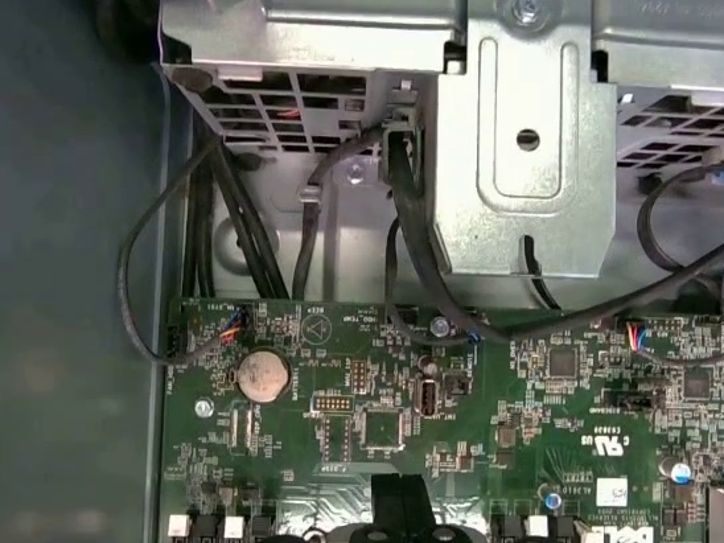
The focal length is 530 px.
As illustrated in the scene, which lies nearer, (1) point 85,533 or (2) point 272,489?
(1) point 85,533

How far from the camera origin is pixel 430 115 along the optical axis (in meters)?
0.143

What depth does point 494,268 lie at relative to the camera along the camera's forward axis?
0.135 meters

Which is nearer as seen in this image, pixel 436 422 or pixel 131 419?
pixel 131 419

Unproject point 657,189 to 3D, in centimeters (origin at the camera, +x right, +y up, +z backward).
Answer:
(12.0, 3.3, -21.0)

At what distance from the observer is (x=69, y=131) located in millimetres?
143

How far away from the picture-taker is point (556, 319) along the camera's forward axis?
8.21 inches

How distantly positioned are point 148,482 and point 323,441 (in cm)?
6.9

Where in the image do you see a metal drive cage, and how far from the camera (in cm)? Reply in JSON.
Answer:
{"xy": [518, 112], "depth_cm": 13.7}

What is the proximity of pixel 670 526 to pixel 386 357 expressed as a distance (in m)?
0.138

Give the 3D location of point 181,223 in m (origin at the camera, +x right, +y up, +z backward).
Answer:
(-0.078, 0.021, -0.228)

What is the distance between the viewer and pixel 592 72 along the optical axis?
0.463 feet

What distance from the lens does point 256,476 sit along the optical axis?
21.0 centimetres

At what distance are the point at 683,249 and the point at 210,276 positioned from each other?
212mm

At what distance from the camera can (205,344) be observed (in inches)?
7.74

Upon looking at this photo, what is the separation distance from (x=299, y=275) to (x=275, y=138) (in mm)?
59

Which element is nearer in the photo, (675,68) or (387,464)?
(675,68)

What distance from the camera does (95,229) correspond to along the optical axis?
0.159 m
